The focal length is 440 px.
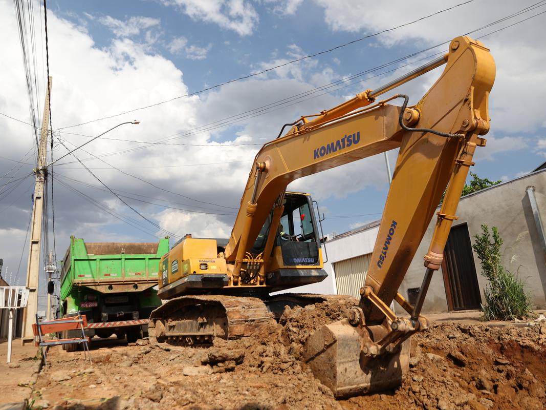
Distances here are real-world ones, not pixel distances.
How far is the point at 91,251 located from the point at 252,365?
31.5 feet

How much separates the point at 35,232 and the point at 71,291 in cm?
459

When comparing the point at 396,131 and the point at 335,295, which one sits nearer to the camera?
the point at 396,131

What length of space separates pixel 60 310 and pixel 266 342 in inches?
487

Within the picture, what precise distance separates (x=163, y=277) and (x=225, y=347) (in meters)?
3.82

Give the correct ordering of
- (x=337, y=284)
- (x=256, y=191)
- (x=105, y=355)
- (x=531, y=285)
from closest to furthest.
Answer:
(x=256, y=191) → (x=105, y=355) → (x=531, y=285) → (x=337, y=284)

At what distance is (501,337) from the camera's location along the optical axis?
6241 millimetres

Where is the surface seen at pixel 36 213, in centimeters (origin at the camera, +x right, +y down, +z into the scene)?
(-880, 33, 1648)

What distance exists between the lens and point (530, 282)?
11.7m

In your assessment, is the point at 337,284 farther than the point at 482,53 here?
Yes

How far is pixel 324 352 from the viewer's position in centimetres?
482

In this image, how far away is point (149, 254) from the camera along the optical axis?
13.0 m

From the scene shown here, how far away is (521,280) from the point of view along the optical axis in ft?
37.1

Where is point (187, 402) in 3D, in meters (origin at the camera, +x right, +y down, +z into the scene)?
(-0.91, 2.08, 4.66)

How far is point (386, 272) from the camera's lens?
4747mm

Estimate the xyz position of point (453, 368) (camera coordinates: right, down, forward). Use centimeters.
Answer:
(235, 212, 568)

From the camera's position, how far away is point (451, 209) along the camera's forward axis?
167 inches

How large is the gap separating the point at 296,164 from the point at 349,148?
41.7 inches

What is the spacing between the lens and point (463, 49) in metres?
4.36

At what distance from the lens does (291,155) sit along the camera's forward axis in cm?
632

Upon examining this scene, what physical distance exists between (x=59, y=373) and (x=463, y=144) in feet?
21.6

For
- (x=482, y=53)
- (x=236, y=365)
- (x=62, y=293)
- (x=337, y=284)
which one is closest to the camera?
(x=482, y=53)

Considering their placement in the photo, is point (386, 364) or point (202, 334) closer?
point (386, 364)
